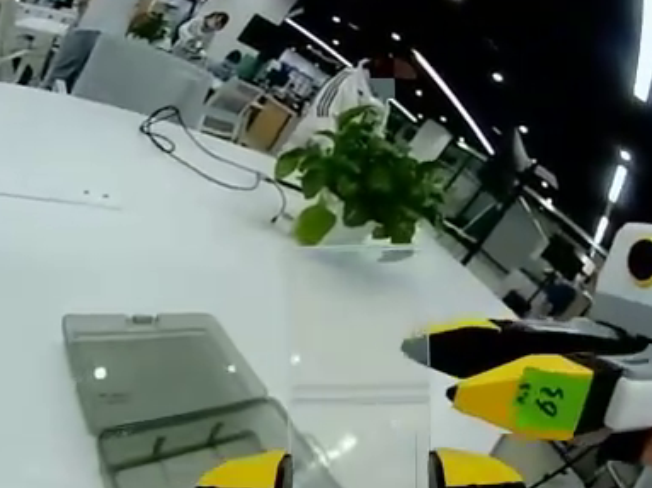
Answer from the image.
So how far away from us is the spot at 232,301 in this picture (inches)?
=> 18.0
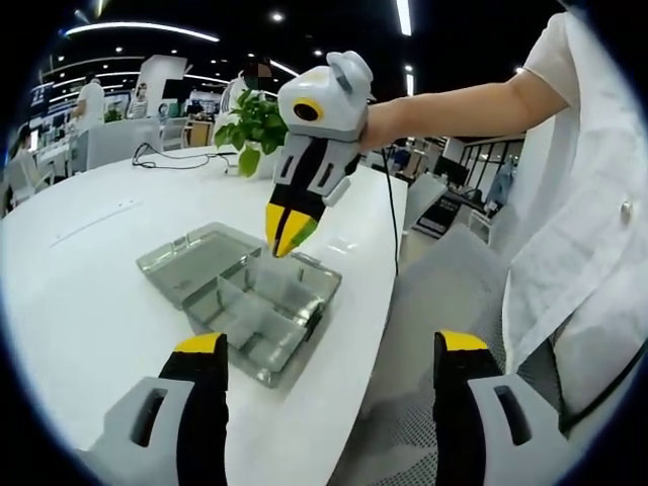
So how far away from us is the spot at 341,132 in this picture (inches)?
=> 7.0
